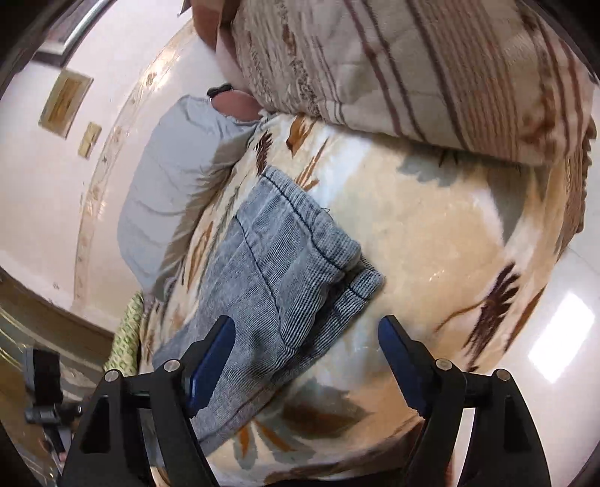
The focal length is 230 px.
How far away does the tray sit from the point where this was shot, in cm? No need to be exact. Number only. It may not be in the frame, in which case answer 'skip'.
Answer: skip
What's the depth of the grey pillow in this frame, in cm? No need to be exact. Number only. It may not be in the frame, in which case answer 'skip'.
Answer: 56
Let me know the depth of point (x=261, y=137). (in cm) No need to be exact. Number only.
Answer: 47
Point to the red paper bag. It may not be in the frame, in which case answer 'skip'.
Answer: skip
